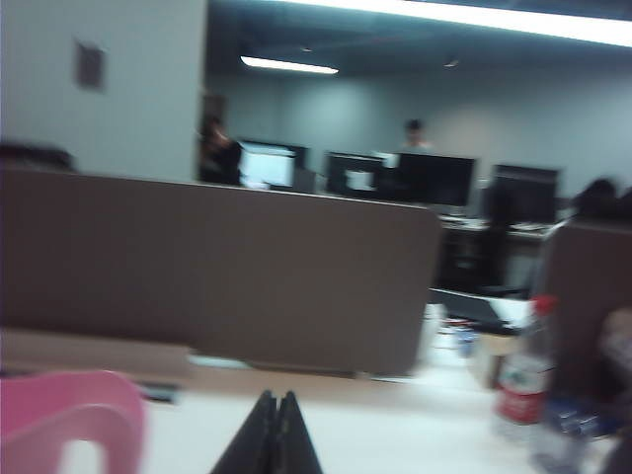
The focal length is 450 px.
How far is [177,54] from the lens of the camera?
212.9 centimetres

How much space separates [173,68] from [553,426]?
209.2 cm

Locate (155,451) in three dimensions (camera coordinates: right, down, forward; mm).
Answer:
(-216, 282, 588)

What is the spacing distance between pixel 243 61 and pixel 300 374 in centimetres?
461.4

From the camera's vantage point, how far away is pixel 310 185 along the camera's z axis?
343.4 cm

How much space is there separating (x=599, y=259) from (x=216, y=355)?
713mm

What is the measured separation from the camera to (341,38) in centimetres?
479.1

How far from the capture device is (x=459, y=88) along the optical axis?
178.58 inches

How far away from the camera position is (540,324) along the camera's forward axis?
70.7 centimetres

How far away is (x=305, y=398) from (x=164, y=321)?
28.3 centimetres

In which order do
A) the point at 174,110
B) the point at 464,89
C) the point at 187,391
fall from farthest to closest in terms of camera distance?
1. the point at 464,89
2. the point at 174,110
3. the point at 187,391

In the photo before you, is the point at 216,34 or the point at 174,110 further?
the point at 216,34

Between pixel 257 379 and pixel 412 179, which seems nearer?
pixel 257 379

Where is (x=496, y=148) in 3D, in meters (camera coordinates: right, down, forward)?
(1.717, -0.856, 4.435)

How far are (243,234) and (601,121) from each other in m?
4.356

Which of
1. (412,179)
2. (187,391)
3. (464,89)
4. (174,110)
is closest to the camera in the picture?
(187,391)

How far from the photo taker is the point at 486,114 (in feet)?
14.641

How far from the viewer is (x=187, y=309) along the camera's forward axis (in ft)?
2.618

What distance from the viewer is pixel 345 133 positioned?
4898 mm

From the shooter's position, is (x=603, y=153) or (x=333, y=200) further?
(x=603, y=153)

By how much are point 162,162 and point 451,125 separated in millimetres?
3263

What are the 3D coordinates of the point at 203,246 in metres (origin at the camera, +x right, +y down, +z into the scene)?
(-0.204, 0.019, 0.777)

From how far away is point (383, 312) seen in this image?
819mm
